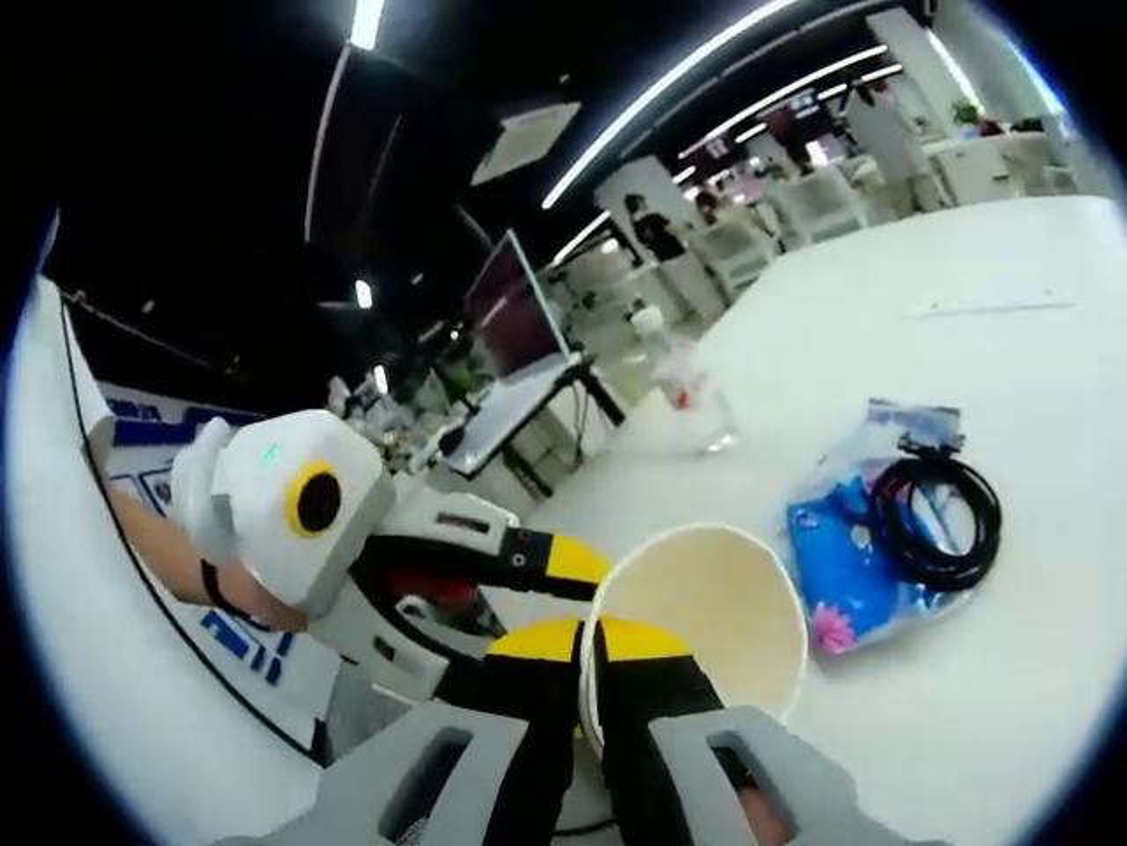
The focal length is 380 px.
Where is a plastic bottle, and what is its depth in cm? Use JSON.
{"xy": [678, 378], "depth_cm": 38.1}
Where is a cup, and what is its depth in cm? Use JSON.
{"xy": [696, 608], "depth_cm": 12.1}
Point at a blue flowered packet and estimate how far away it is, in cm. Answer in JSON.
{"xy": [854, 564], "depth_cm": 17.8}
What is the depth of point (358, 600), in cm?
12.3
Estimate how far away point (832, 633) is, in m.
0.152
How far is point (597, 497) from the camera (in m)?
0.521
